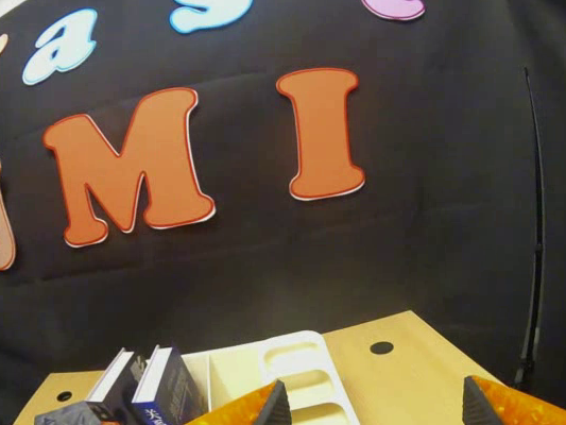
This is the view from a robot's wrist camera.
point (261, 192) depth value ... 70.3 cm
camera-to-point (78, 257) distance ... 70.6 cm
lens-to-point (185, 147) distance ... 67.0 cm
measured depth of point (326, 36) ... 64.3 cm
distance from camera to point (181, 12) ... 62.2 cm
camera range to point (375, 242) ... 75.1 cm
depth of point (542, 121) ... 63.7 cm
